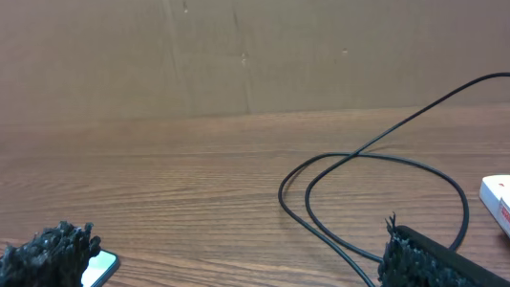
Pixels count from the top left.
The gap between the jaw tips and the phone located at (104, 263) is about 301 mm.
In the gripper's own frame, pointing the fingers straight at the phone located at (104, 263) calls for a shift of 147 mm left and 201 mm down.
